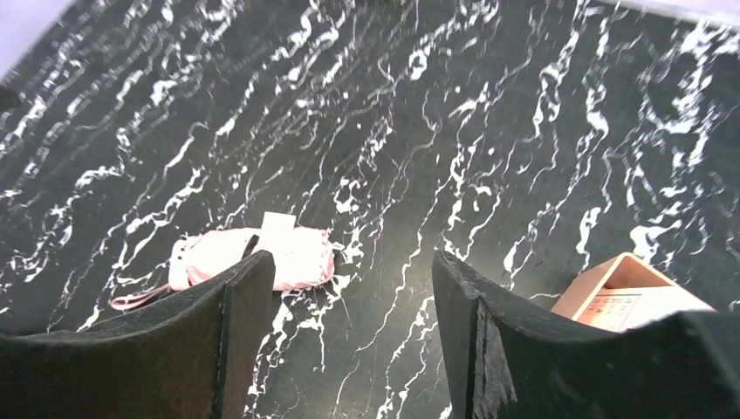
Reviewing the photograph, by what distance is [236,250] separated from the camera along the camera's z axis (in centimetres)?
35.8

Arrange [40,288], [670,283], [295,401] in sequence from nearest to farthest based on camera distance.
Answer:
1. [670,283]
2. [295,401]
3. [40,288]

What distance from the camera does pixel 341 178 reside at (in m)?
0.434

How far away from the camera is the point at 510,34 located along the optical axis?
1.544 ft

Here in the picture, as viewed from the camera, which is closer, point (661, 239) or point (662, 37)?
point (661, 239)

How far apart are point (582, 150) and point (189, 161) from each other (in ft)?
1.505

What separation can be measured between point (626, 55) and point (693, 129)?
0.113 meters

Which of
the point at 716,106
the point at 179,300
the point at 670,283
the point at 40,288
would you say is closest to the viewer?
the point at 179,300

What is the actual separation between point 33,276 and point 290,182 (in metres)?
0.325

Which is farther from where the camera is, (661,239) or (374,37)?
(374,37)

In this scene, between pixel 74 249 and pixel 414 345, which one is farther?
pixel 74 249

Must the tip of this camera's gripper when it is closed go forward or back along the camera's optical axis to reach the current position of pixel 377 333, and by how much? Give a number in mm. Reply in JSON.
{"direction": "forward", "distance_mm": 222}

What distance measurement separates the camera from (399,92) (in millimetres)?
463

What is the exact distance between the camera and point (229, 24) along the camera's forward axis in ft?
1.769

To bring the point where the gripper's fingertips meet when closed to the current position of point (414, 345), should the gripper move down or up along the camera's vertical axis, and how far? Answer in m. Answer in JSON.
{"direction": "down", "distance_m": 0.109}

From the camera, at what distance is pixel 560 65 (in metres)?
0.446

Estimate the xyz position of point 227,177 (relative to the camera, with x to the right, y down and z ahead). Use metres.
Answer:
(-0.172, -0.043, 0.453)

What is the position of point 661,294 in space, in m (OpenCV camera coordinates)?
(0.188, 0.052, 0.241)

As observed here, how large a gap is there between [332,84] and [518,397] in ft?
1.522

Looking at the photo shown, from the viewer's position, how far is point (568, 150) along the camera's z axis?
0.409 m

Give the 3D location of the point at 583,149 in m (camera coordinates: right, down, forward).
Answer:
(0.230, -0.069, 0.407)

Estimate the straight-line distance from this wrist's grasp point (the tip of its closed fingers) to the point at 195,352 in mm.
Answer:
75

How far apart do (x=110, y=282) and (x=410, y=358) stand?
34.7cm

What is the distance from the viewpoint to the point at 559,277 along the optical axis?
0.367m

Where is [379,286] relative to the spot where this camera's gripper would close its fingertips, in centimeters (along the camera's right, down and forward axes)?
(1.6, 5.7, 23.7)

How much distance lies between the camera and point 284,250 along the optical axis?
1.154ft

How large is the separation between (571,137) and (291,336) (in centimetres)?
36.7
